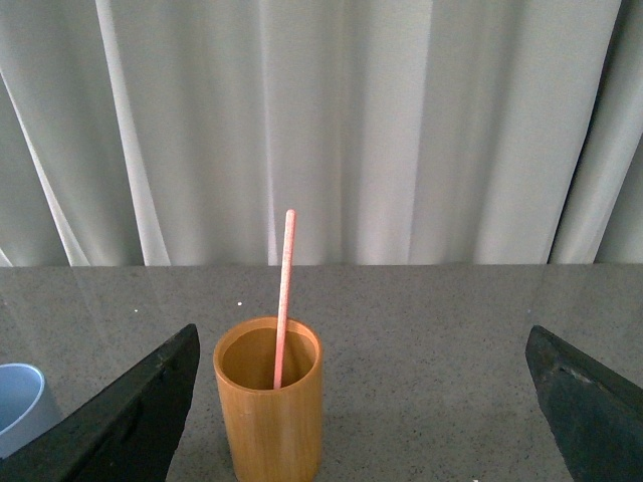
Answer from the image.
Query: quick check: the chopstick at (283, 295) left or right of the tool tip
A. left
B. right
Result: A. left
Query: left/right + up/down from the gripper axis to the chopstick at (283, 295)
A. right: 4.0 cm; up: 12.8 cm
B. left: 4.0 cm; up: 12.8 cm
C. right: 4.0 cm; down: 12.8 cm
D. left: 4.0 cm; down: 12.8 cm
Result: D. left: 4.0 cm; down: 12.8 cm
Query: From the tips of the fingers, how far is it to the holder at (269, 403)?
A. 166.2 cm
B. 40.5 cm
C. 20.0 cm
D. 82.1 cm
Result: C. 20.0 cm
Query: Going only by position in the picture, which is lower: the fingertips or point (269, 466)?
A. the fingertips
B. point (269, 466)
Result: B. point (269, 466)
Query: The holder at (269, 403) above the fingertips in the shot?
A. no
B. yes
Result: A. no
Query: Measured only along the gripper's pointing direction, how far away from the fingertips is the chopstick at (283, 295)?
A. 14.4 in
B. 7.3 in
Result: B. 7.3 in
